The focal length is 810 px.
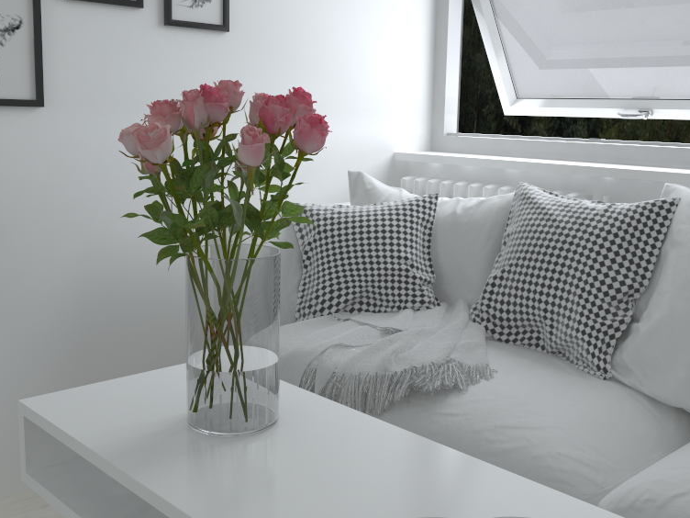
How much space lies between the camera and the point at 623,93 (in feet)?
9.86

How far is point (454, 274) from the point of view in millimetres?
2417

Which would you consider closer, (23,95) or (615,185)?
(23,95)

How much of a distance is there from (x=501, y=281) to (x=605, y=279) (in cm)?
31

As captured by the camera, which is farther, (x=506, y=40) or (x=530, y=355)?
(x=506, y=40)

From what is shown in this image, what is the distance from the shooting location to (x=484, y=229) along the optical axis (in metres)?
2.40

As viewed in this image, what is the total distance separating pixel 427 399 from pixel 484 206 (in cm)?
80

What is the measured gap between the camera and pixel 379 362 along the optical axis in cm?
193

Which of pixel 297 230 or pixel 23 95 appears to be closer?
pixel 23 95

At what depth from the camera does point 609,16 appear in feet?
9.35

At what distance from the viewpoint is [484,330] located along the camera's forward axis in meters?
2.21

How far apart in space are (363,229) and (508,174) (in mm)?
707

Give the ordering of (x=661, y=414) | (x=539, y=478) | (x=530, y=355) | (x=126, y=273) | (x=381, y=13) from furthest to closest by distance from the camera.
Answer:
(x=381, y=13)
(x=126, y=273)
(x=530, y=355)
(x=661, y=414)
(x=539, y=478)

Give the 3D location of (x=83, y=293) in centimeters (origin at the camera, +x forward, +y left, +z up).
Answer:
(234, 74, -10)

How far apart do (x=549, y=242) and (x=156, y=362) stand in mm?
1246

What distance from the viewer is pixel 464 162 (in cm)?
286

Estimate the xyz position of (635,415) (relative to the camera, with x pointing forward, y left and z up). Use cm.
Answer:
(176, -64, -34)

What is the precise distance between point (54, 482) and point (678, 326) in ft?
4.41

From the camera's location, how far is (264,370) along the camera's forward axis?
1401 mm

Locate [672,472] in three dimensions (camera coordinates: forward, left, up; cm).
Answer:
(148, -60, -39)

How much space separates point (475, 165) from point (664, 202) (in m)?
0.88

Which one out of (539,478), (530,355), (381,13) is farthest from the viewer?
(381,13)

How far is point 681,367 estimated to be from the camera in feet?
5.84
